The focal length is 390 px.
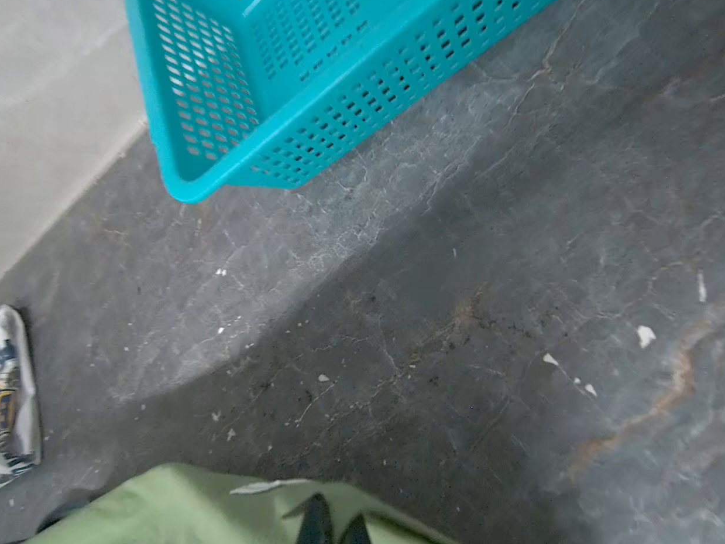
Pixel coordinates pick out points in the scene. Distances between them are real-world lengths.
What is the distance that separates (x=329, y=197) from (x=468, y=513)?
0.774 ft

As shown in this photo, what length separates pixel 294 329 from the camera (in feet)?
1.062

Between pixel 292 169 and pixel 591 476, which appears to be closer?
pixel 591 476

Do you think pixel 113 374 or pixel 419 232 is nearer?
pixel 419 232

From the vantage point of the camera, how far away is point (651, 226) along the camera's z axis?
0.740 feet

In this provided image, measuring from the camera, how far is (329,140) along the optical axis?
0.284 meters

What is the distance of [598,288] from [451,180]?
11.1cm

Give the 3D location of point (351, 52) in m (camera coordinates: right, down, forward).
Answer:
(-0.006, -0.104, 0.207)

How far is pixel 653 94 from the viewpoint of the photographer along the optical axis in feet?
0.772

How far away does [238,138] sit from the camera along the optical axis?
325 mm

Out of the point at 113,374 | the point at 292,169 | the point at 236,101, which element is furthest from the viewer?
the point at 113,374

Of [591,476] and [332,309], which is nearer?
[591,476]

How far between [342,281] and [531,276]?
0.443 feet

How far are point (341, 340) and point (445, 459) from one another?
0.107 metres

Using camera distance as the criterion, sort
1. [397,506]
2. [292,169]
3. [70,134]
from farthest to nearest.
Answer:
[70,134]
[292,169]
[397,506]

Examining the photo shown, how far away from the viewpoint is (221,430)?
345 mm

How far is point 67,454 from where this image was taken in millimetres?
453

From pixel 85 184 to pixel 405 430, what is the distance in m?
0.516

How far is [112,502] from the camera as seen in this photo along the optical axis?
32.6cm

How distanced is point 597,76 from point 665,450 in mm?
200

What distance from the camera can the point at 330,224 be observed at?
0.322 meters

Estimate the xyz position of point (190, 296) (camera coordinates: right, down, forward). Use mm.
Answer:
(-176, 24, 388)

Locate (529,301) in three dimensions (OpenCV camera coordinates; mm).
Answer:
(101, 18, 247)
